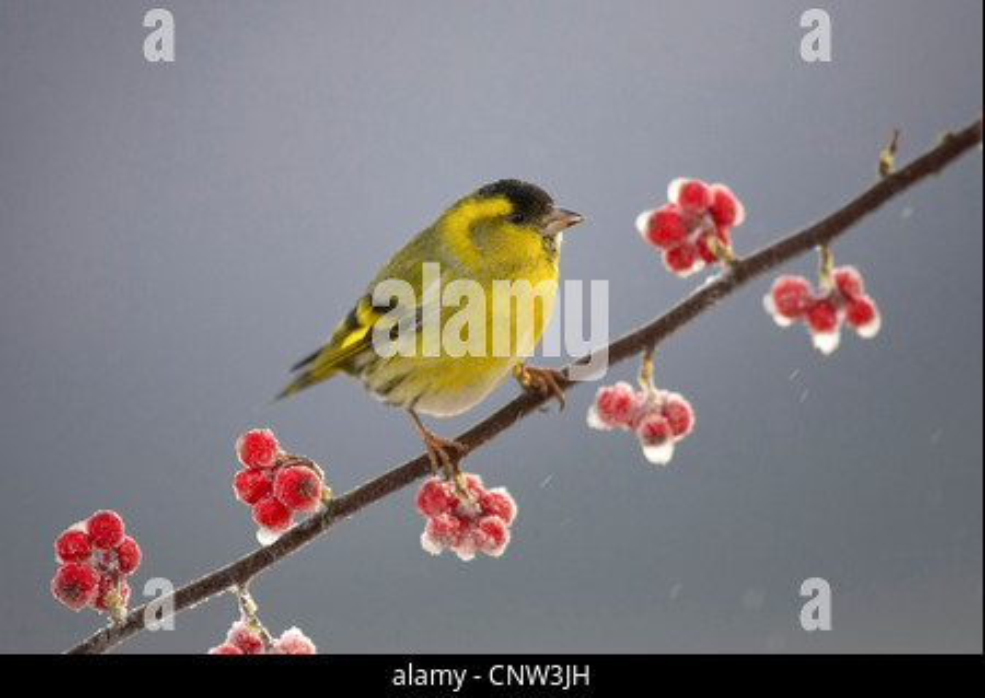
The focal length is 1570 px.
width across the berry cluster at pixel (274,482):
27mm.
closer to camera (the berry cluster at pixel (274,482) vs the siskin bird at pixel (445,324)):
The berry cluster.
